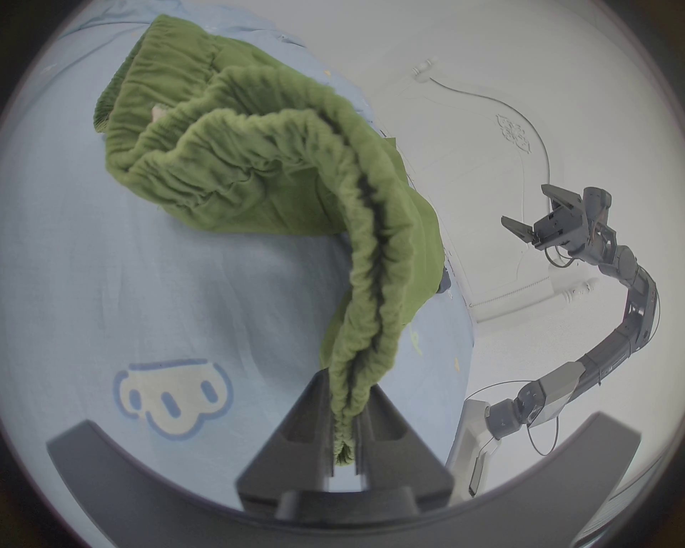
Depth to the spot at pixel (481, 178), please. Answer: 62.0 centimetres
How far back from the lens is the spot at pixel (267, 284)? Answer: 11.4 centimetres
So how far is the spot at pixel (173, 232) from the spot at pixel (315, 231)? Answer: 10.8 centimetres
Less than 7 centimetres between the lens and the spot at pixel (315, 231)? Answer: no
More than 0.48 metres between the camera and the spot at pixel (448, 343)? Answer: no
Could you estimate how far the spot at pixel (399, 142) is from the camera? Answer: 85.1 centimetres
